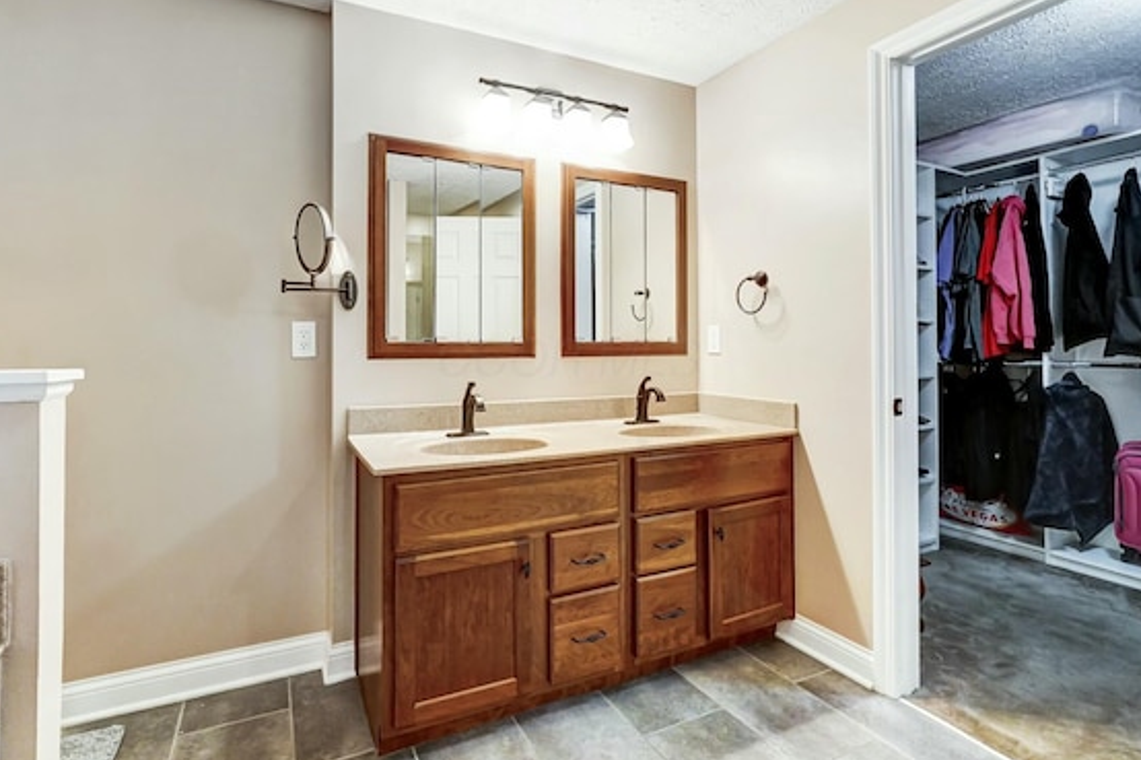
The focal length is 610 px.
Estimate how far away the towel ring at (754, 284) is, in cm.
243.0
